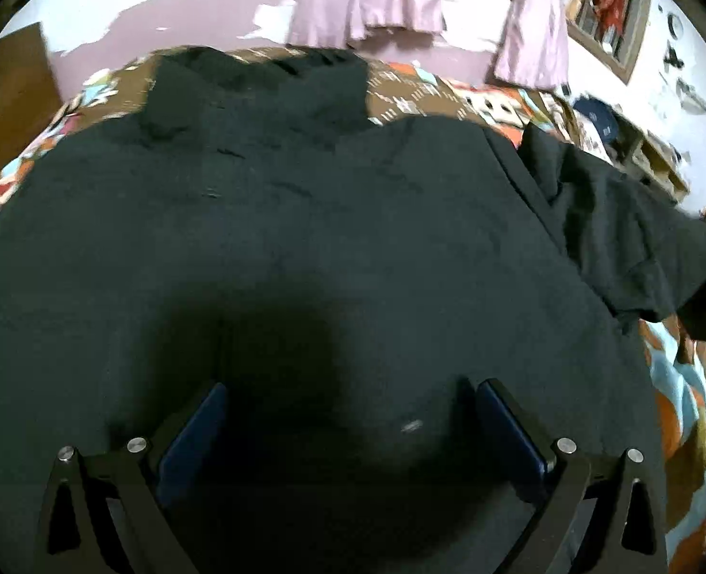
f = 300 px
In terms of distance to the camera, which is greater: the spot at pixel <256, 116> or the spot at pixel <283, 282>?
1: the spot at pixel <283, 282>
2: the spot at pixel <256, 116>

2

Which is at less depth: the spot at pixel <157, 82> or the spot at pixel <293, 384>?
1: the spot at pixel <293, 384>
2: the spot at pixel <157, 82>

1

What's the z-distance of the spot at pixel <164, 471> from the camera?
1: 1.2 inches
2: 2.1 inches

2

